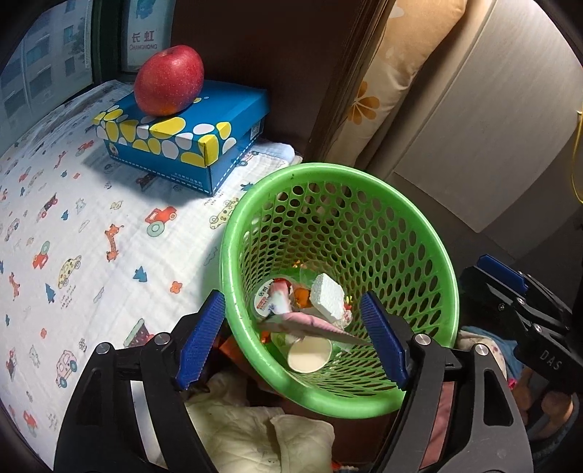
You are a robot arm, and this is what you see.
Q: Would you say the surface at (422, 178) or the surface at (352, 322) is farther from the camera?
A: the surface at (422, 178)
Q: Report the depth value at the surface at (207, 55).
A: 25 cm
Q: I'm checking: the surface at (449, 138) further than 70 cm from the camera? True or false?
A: false
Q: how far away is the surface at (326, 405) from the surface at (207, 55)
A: 45 cm
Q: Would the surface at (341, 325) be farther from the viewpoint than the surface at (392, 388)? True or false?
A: true
